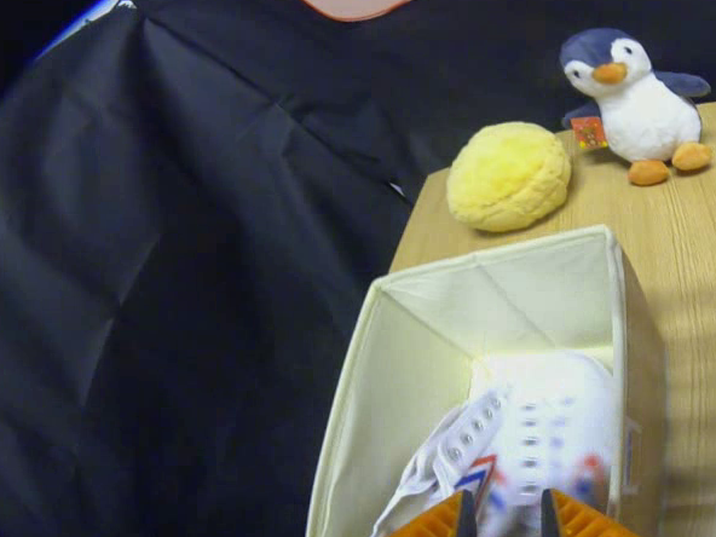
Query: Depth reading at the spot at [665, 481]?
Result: Around 18.4 centimetres
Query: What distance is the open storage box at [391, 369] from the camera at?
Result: Around 30.1 centimetres
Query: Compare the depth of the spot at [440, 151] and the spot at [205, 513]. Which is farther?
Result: The spot at [440, 151]
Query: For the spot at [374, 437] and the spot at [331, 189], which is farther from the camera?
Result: The spot at [331, 189]
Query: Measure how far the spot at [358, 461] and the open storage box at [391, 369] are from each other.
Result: Around 8.6 centimetres
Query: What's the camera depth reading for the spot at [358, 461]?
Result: Around 25.3 centimetres
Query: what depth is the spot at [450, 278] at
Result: Around 27.7 centimetres
